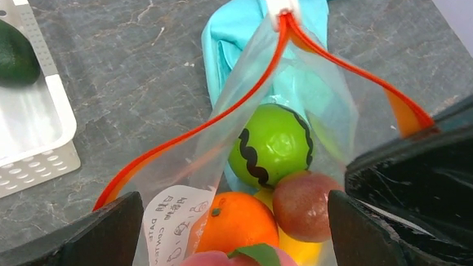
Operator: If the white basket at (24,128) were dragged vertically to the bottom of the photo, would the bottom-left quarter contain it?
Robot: yes
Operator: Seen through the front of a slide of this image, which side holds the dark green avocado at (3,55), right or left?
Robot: left
